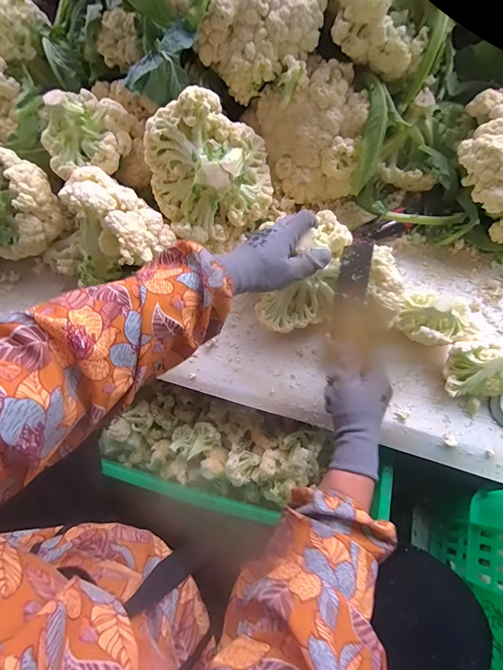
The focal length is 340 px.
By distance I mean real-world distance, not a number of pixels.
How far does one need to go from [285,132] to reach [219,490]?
0.595 meters

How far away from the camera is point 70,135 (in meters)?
0.522

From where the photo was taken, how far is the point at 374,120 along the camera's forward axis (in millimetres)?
515

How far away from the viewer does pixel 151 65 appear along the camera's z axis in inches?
18.87

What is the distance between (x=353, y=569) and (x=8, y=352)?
0.337m

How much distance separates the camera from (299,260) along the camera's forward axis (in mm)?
414

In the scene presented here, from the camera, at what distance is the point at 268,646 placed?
0.917 ft

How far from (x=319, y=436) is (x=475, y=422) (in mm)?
212

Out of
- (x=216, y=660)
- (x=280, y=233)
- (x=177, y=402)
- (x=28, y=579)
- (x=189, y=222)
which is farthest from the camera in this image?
(x=177, y=402)

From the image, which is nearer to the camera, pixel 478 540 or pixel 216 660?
pixel 216 660

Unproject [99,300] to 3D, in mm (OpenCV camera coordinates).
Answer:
(-136, -31, 309)

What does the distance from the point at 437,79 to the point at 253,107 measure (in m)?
0.301

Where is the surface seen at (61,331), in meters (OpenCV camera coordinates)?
(-0.150, -0.002, 0.272)

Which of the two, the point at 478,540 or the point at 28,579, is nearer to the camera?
the point at 28,579

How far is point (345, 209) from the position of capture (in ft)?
2.041

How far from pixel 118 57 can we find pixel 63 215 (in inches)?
10.92

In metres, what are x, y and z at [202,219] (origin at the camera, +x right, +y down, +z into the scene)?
(-0.080, -0.188, 0.560)

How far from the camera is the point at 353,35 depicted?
488 mm

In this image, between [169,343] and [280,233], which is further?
[280,233]

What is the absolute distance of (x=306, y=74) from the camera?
20.58 inches

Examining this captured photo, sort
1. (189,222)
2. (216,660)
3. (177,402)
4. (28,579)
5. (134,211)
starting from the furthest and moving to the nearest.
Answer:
(177,402) → (189,222) → (134,211) → (216,660) → (28,579)

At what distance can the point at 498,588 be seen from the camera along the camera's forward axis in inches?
15.09

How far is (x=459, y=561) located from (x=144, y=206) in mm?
671
